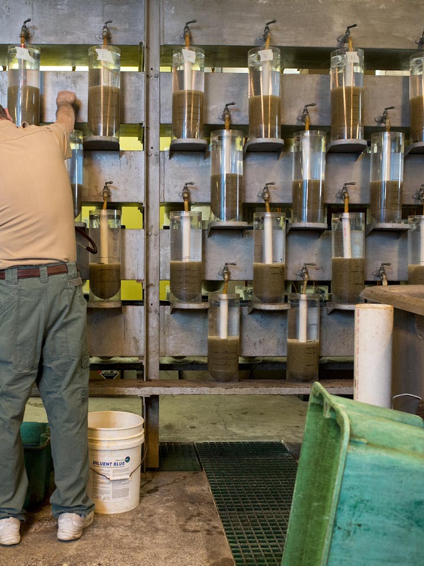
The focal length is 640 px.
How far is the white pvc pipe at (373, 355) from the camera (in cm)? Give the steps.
Edges: (374, 303), (372, 404)
True size ≈ 30.6 cm
Size in the image = √((374 − 372)² + (404 − 303)²) = 101 px
Depth = focal length × true size / size in the image = 640 × 30.6 / 101 = 193.9 cm
